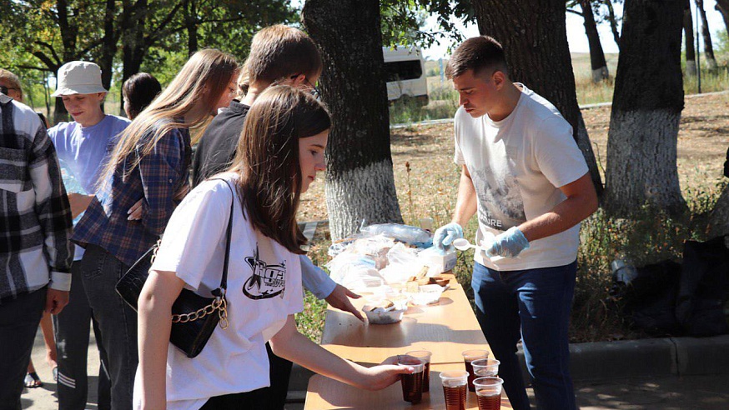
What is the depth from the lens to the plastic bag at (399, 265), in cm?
360.0
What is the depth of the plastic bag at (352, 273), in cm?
354.7
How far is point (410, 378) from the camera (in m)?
2.090
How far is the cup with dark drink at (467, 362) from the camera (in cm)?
216.8
